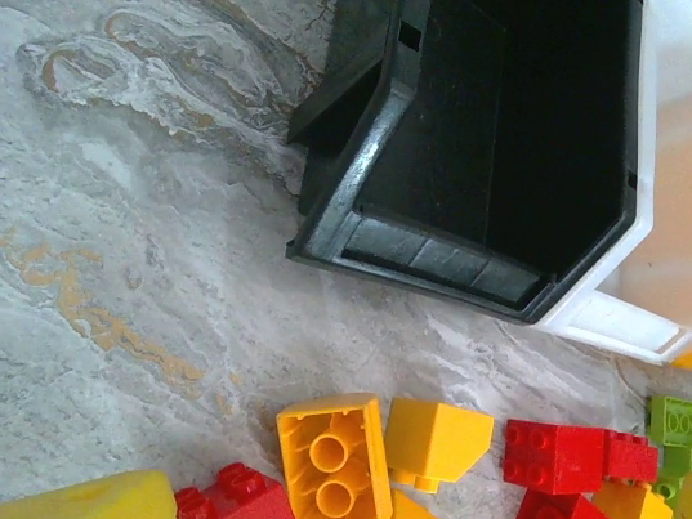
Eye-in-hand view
Q: Does hugging the left side of the frame give less or more clearance from the black bin at (469, 138) than hugging the right side?
A: more
Q: Would pulling the black bin at (469, 138) to the right bring it closer to the centre of the photo?
A: no
Q: If the gripper and the lime green lego at (678, 424) were listed in the camera's left-to-right order, would the lime green lego at (678, 424) come first?
A: no
